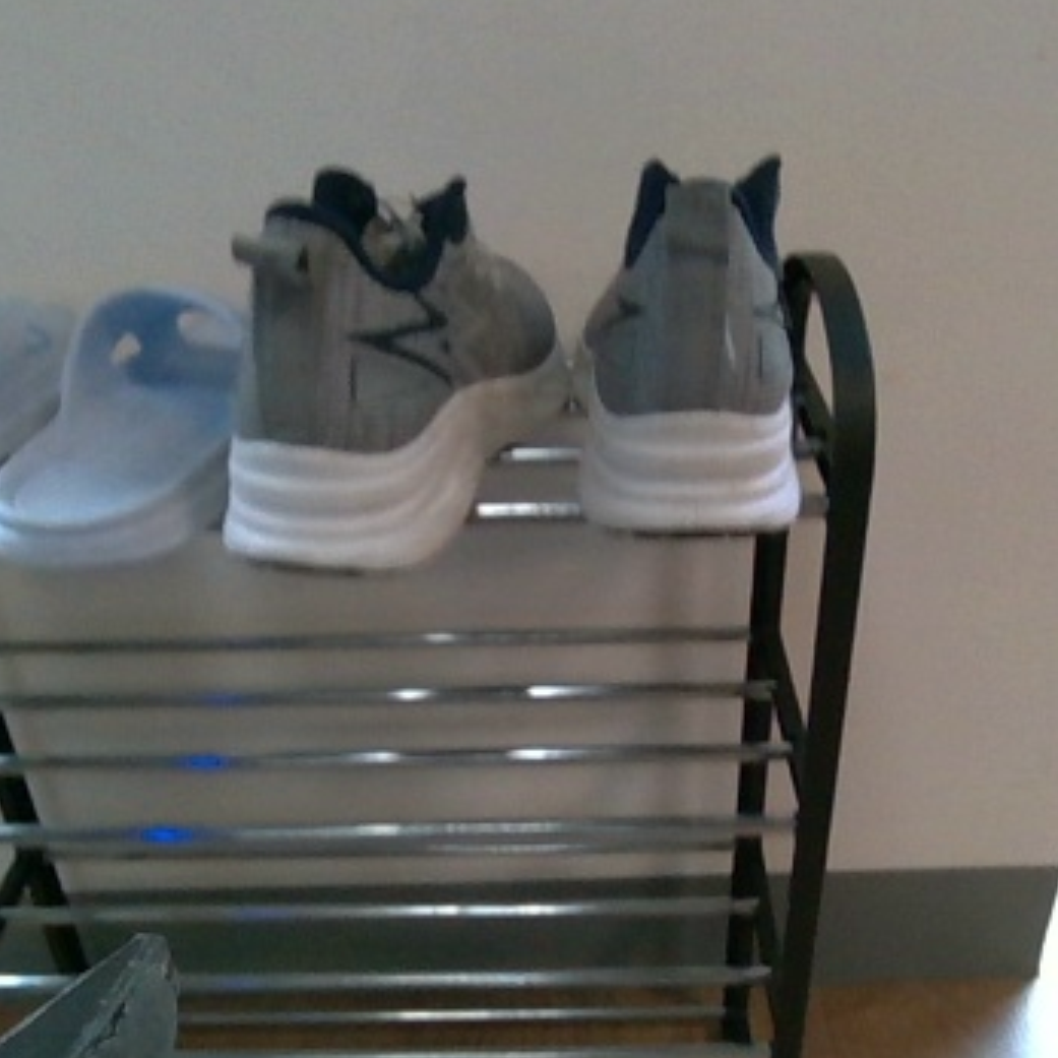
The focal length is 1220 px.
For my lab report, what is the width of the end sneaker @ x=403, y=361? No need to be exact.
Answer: 12 cm.
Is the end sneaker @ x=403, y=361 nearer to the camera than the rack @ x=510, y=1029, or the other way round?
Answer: The end sneaker.
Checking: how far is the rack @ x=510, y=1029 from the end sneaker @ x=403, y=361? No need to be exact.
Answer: 54 cm.
